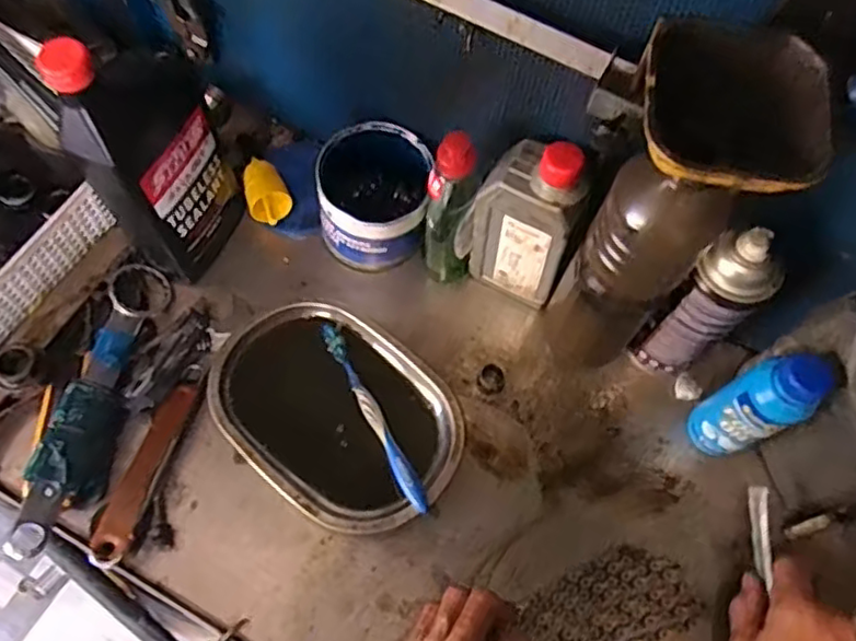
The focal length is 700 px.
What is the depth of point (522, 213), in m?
0.55
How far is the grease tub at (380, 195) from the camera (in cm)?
64.1
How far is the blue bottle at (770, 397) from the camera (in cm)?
53.5
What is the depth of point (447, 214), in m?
0.58
